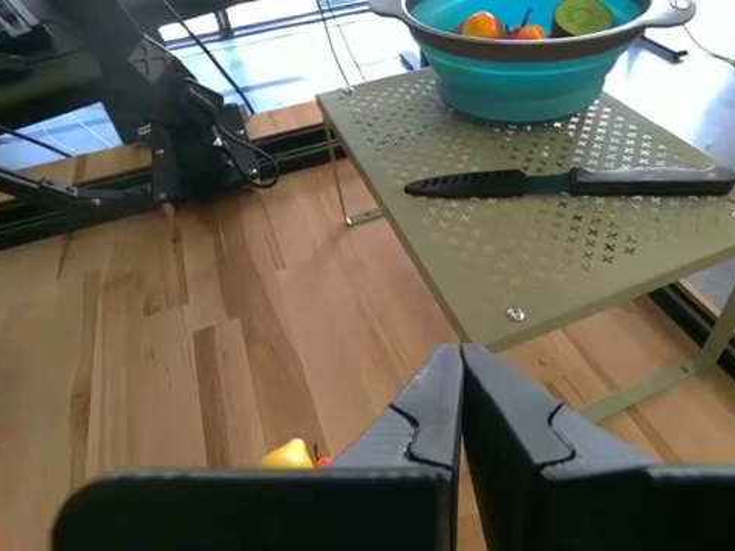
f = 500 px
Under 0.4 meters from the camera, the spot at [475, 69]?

Yes

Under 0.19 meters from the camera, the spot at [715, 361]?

No

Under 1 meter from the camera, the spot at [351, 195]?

Yes

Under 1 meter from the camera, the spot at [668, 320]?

Yes

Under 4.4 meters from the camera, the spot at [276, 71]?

Yes

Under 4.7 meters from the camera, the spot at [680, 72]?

Yes

